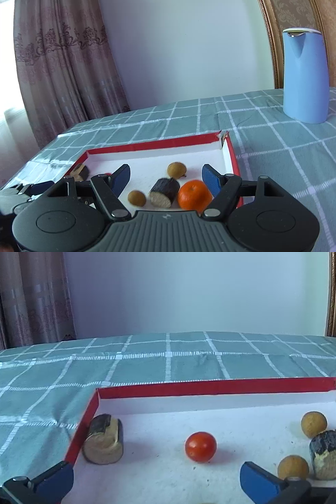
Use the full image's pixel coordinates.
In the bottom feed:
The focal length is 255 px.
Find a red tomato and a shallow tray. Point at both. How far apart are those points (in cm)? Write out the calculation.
Red tomato: at (201, 447), depth ≈ 20.4 cm
Shallow tray: at (212, 388), depth ≈ 27.9 cm
Gap across the image ≈ 5.8 cm
Depth gap = 27.9 - 20.4 = 7.5 cm
Straight-line distance = √(gap across the image² + depth gap²) = √(5.8² + 7.5²) = 9.5 cm
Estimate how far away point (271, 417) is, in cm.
26.3
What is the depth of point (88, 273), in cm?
110.8
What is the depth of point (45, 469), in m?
0.21
